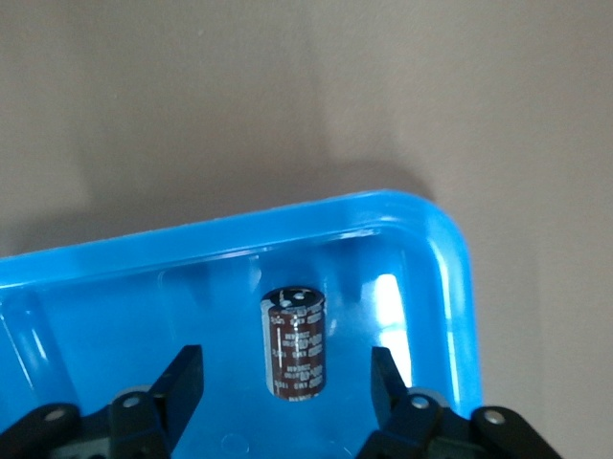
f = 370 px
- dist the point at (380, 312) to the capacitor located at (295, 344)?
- Roughly 0.050 m
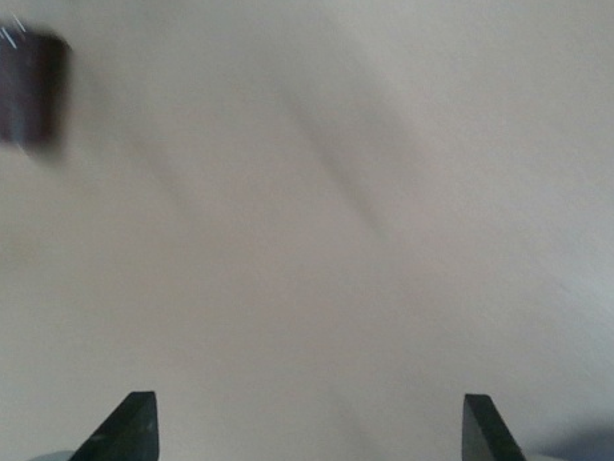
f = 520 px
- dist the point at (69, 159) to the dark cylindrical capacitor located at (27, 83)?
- Roughly 0.045 m
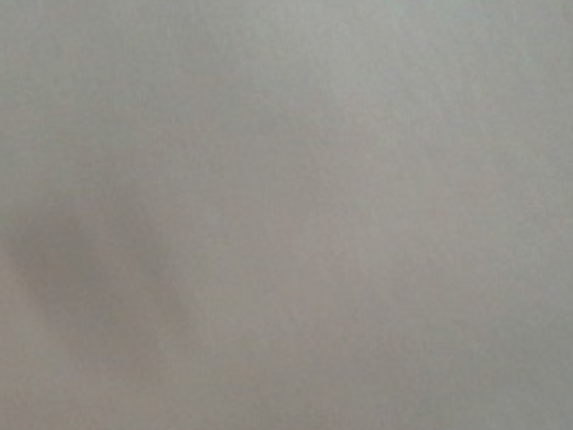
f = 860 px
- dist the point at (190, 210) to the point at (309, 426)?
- Roughly 0.070 m
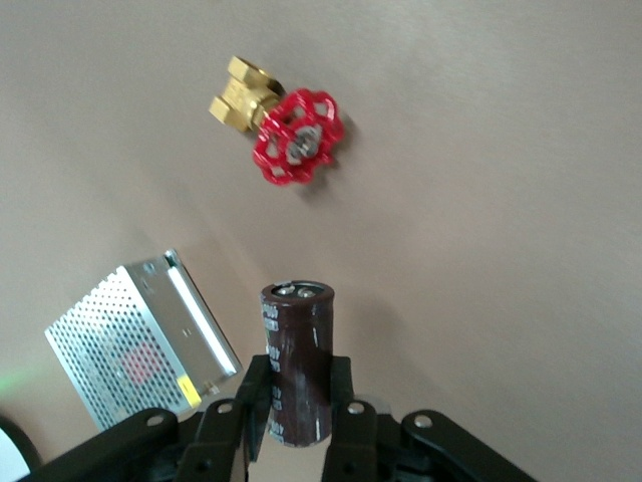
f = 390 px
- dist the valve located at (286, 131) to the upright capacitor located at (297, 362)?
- Roughly 0.101 m
